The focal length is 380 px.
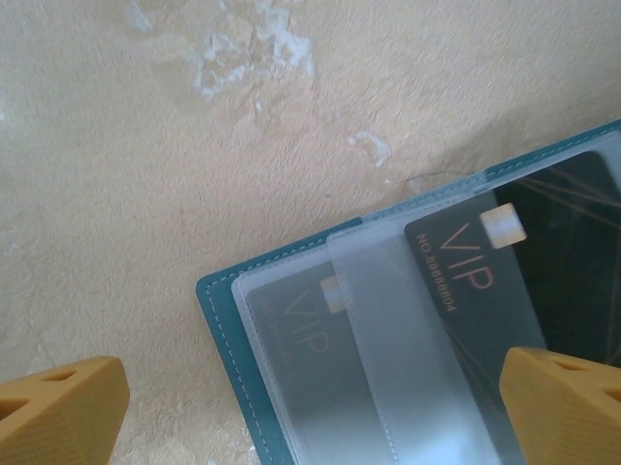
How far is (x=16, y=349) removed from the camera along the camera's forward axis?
12.5 cm

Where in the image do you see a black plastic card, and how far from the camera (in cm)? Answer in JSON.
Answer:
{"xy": [524, 271], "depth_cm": 11.8}

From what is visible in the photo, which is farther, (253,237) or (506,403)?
(253,237)

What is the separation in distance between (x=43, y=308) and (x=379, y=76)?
13.8 cm

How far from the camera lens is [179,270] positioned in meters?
0.126

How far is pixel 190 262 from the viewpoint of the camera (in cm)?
12.6

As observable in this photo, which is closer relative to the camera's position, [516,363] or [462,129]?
[516,363]

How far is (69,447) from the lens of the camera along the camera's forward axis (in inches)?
2.98

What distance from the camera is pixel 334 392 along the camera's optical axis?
117 mm

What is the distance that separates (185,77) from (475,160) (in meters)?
0.103

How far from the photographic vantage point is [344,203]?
0.417 ft

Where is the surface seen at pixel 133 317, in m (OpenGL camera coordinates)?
(-0.058, -0.029, -0.126)

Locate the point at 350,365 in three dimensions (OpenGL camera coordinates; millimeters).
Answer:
(14, -42, -117)

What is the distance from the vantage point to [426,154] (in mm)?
128

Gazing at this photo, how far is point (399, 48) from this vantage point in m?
0.129

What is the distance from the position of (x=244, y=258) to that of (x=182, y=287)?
0.074 ft
